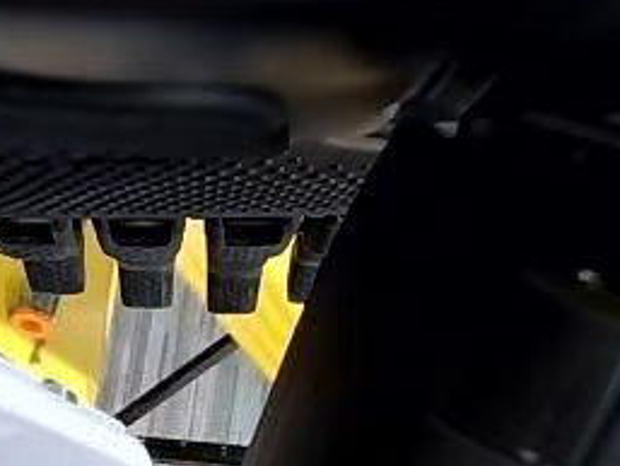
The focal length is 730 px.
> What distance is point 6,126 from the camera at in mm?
61
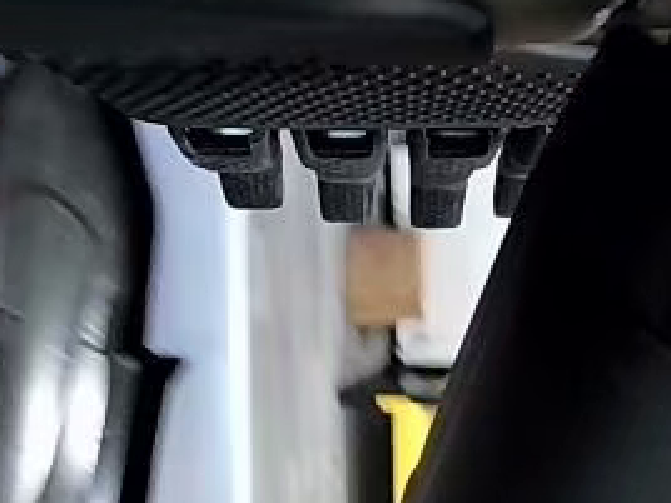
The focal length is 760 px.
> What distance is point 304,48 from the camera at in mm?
63
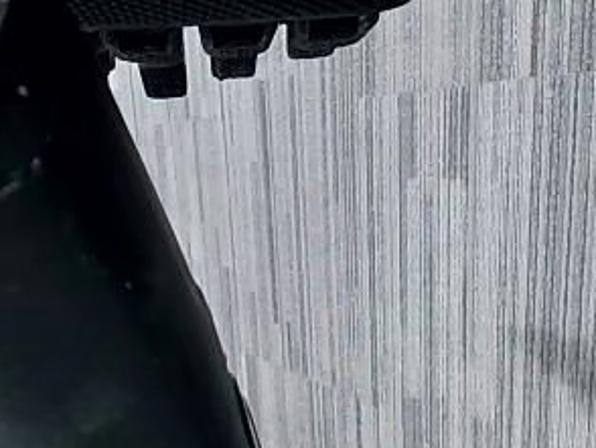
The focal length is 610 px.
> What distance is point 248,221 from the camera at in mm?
1160
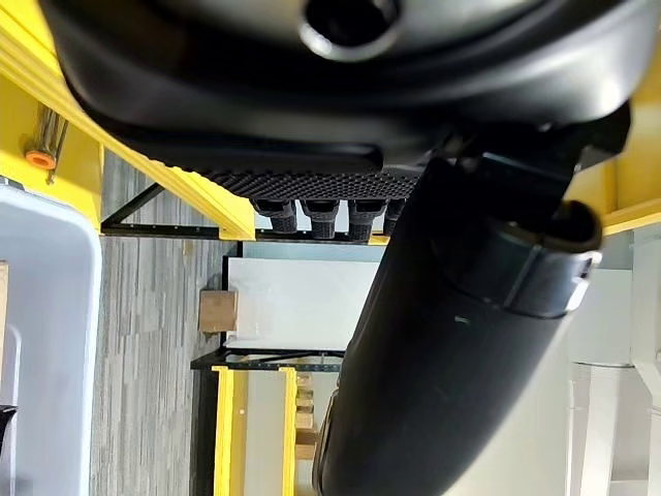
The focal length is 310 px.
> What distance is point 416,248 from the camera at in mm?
58
